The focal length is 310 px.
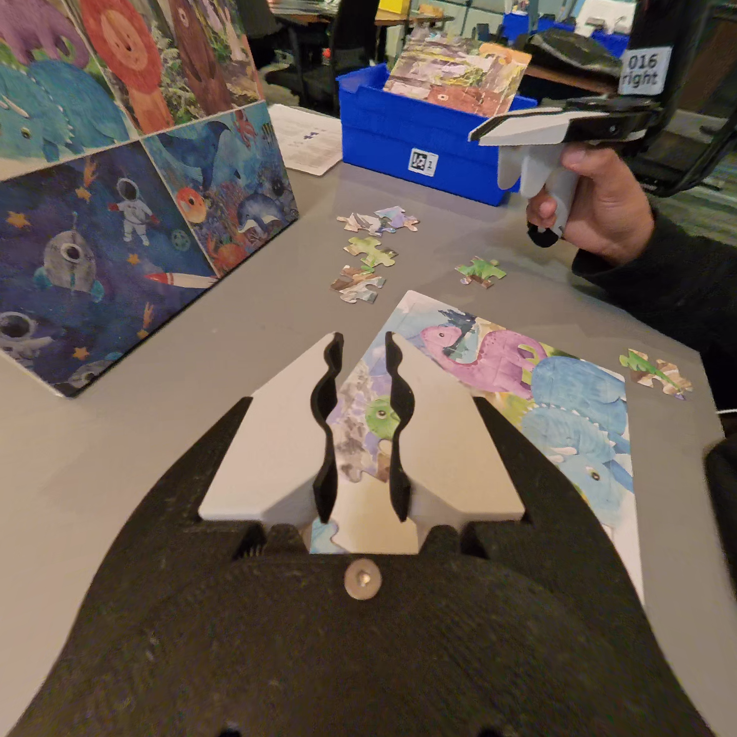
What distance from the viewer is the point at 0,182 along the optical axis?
0.162 m

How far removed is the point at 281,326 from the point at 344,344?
0.189 ft

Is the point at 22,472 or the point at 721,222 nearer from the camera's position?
the point at 22,472

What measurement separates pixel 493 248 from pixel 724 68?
1839 mm

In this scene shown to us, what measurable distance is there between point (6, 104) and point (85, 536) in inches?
8.92

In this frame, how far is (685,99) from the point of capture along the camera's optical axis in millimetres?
1305

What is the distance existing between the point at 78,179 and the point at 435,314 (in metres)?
0.278

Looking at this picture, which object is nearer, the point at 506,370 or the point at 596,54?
the point at 506,370

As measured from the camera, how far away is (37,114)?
0.558 feet

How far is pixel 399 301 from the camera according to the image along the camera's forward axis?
12.24 inches

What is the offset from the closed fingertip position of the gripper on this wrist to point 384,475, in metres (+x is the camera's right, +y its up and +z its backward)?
(0.010, -0.084, -0.047)

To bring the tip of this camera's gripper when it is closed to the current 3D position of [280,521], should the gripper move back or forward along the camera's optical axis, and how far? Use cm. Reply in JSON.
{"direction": "back", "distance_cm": 8.9}

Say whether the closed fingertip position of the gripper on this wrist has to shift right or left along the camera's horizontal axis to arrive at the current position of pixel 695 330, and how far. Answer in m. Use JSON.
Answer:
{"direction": "right", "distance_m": 0.330}

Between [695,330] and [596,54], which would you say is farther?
[596,54]

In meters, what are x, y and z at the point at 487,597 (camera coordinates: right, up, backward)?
(0.019, -0.036, -0.048)

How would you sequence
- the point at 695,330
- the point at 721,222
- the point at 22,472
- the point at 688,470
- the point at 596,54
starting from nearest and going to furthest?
the point at 22,472
the point at 688,470
the point at 695,330
the point at 596,54
the point at 721,222

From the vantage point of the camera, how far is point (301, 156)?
50.2 cm

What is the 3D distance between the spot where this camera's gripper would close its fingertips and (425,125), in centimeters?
44.0

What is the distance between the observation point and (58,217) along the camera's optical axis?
0.184 meters

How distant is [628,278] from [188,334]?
0.417m

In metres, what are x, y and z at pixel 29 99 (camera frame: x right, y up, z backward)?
(-0.183, 0.145, -0.167)

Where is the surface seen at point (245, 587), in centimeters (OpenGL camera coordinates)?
(-1.9, -3.5, -4.9)

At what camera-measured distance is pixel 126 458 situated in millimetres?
186

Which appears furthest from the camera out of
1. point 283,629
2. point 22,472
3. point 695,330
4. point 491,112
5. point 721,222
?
point 721,222

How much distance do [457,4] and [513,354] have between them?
710.8cm

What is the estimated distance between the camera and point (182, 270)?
0.846ft

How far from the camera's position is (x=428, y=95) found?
1.756 ft
